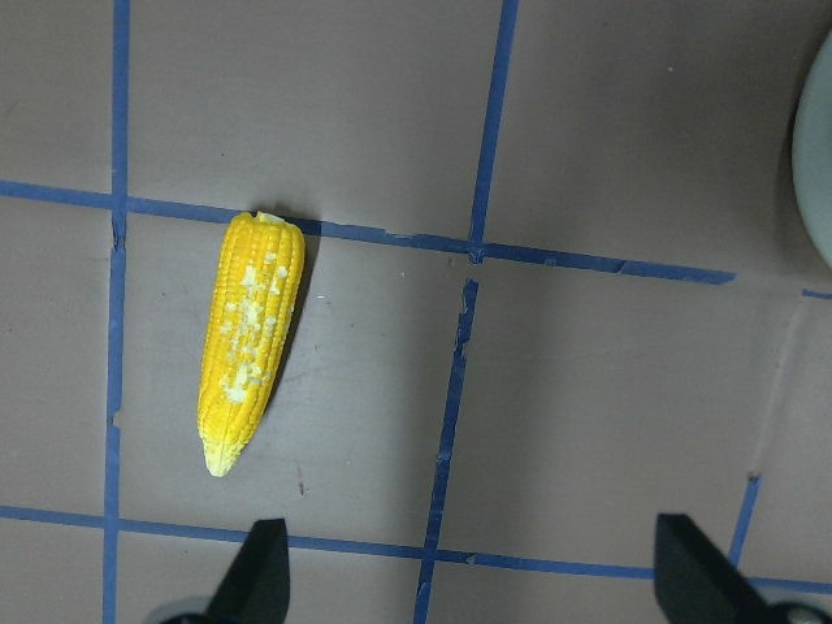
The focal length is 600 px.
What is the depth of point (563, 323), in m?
0.423
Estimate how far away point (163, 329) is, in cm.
41.6
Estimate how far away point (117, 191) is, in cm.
39.2
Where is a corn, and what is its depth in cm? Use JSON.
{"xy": [261, 254], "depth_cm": 35.9}
